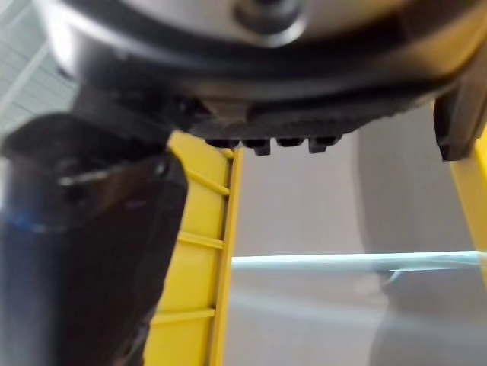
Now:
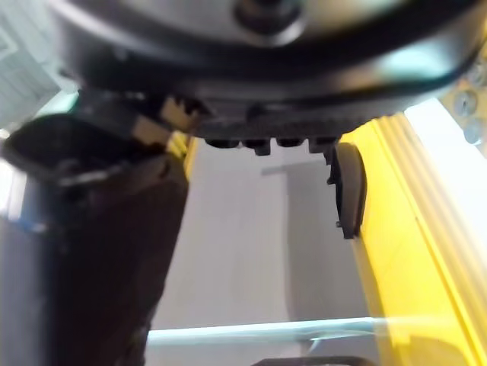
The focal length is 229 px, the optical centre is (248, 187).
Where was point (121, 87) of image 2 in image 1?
on the gripper
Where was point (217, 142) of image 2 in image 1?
on the gripper
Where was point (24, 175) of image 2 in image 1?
moved
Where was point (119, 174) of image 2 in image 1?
on the gripper
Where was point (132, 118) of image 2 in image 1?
on the gripper
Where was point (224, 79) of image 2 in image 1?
on the gripper
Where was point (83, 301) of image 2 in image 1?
on the gripper
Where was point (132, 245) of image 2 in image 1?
on the gripper
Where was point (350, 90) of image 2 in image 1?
on the gripper
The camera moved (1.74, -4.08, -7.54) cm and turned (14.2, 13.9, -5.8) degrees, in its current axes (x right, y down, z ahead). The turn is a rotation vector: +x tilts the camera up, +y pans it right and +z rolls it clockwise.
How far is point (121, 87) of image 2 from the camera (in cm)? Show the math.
Same point in image 1: it moves with the camera, so can't triangulate
Depth ≈ 5.3 cm
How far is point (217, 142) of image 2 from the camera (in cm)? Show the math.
Same point in image 1: it moves with the camera, so can't triangulate
Depth ≈ 9.4 cm
